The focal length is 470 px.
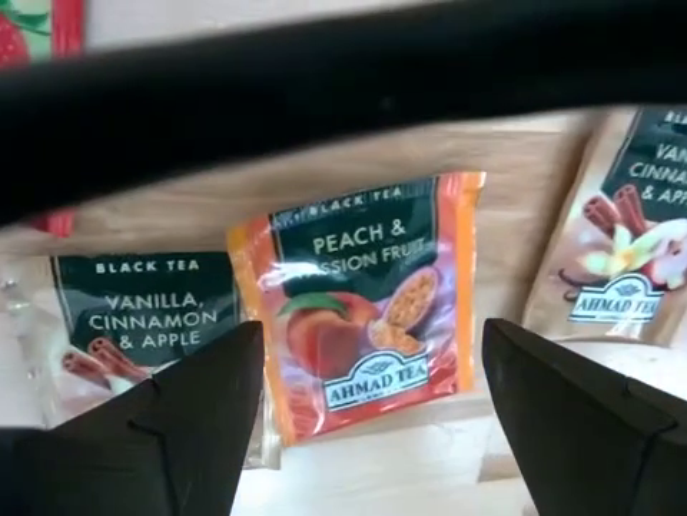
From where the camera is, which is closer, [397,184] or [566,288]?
[397,184]

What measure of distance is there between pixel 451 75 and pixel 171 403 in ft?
0.307

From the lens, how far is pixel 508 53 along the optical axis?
4.38 inches

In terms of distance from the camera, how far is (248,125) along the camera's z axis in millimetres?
106

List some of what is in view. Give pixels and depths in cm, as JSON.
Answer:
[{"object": "pale vanilla sachet", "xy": [132, 330], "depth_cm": 12.0}, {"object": "orange peach sachet", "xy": [367, 323], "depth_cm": 13.3}]

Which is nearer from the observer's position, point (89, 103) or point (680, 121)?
point (89, 103)

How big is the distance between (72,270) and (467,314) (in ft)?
0.359

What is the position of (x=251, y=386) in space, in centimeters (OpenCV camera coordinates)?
(-1.9, 2.6, 9.4)

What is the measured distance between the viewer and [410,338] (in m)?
0.139

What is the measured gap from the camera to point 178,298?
0.119 meters

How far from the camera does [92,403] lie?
0.429ft

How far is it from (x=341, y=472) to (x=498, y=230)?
4.03 inches

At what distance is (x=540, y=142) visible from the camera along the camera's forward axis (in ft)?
0.402

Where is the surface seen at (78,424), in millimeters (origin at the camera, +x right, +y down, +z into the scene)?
(-35, 22, 60)

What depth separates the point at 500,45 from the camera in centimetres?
11.0

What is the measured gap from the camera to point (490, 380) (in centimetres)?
10.3

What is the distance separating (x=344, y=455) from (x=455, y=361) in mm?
53

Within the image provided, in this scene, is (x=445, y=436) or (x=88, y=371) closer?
(x=88, y=371)
